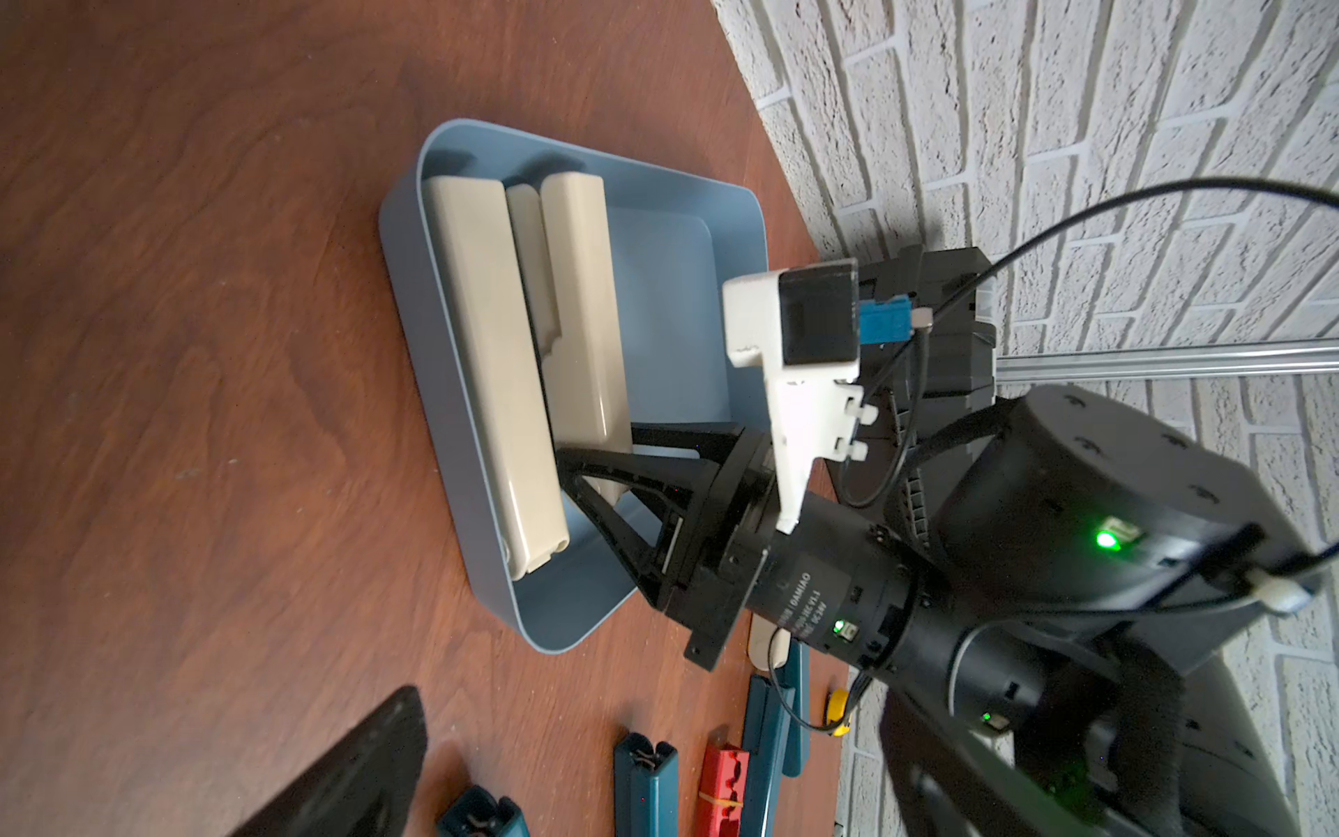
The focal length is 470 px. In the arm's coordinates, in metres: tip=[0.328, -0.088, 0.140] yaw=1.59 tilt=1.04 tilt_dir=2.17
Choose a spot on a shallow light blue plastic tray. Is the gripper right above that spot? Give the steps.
Shallow light blue plastic tray: at (685, 222)
Spot straight below the gripper: (365, 582)
Error right in the picture ≈ 0.205 m
Error up in the picture ≈ 0.195 m
Picture right, in the arm's axes = (cos(yaw), sin(yaw)) = (cos(1.59), sin(1.59)) = (-0.019, 1.000)
Picture up, in the arm's axes = (-sin(yaw), cos(yaw)) = (-1.000, -0.019)
Move = error right · picture right + error up · picture up = 0.205 · (-0.019, 1.000) + 0.195 · (-1.000, -0.019) = (-0.199, 0.201) m
New position = tip + move = (0.328, -0.088) + (-0.199, 0.201) = (0.129, 0.113) m
Length of the move = √((-0.199)² + 0.201²) = 0.283 m
Lined up (within 0.02 m)? 0.283 ≥ 0.02, so no
